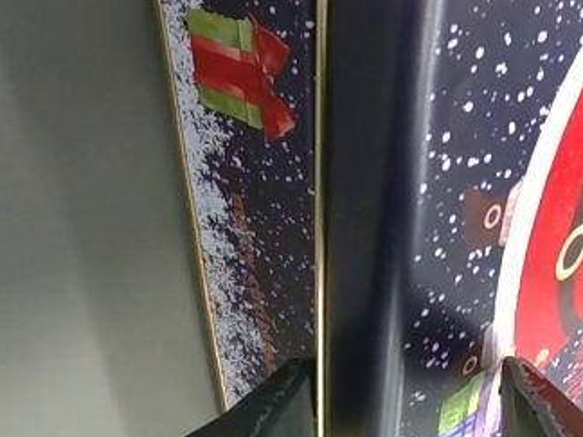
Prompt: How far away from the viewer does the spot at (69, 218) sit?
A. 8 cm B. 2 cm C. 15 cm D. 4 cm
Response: C

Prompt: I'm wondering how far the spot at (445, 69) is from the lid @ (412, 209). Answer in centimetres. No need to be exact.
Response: 2 cm

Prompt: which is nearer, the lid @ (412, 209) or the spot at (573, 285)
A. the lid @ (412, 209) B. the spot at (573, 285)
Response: A

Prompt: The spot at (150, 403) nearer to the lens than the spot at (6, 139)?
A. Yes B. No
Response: B

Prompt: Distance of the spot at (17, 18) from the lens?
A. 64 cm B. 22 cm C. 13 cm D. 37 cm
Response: C

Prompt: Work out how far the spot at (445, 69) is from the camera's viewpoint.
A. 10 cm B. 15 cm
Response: A

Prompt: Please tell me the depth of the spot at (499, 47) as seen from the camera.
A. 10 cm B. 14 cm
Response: A

